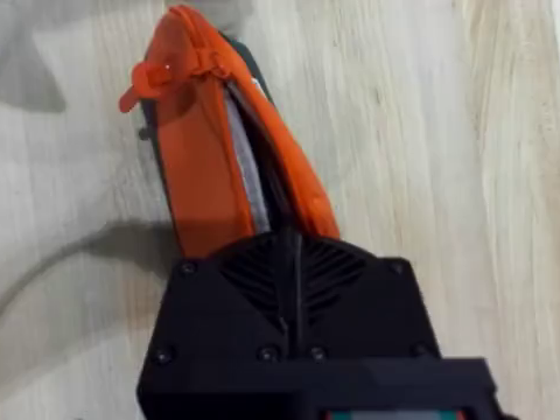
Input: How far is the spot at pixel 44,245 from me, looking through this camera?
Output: 10.6in
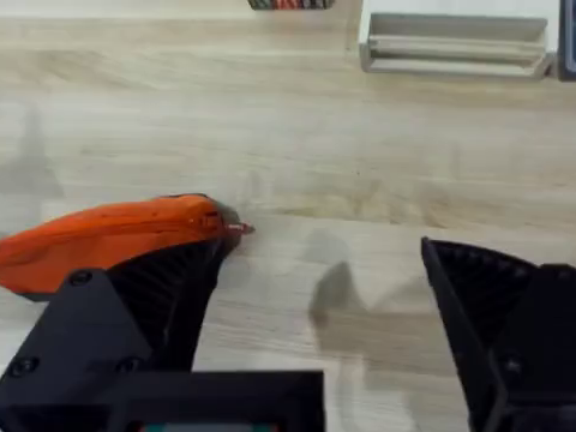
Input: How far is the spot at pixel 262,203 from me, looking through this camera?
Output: 18.5in
